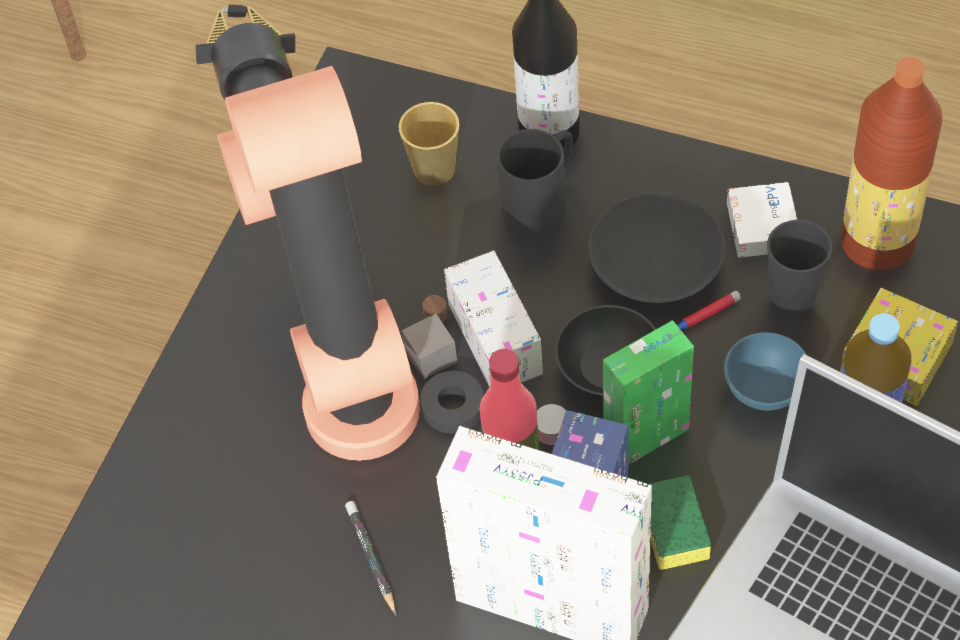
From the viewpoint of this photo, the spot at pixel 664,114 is 3.30 m away.
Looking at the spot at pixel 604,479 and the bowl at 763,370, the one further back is the bowl at 763,370.
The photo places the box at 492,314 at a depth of 2.20 m.
